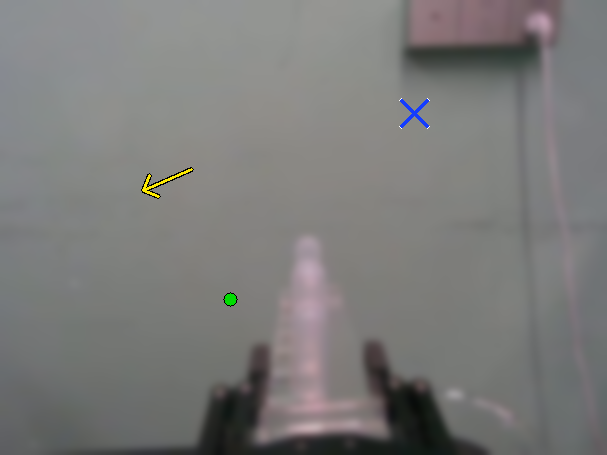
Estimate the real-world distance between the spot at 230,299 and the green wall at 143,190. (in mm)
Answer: 265
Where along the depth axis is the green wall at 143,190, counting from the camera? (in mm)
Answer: 685
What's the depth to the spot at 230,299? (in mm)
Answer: 740
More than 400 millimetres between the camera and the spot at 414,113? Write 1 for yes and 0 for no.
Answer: 1
